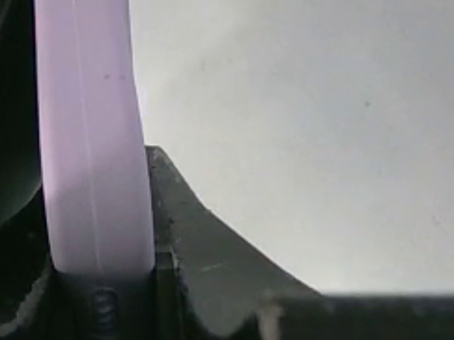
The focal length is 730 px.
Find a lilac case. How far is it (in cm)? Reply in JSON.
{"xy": [90, 127], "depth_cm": 9.0}
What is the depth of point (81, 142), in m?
0.089
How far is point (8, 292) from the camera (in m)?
0.077
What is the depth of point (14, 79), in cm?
11.9
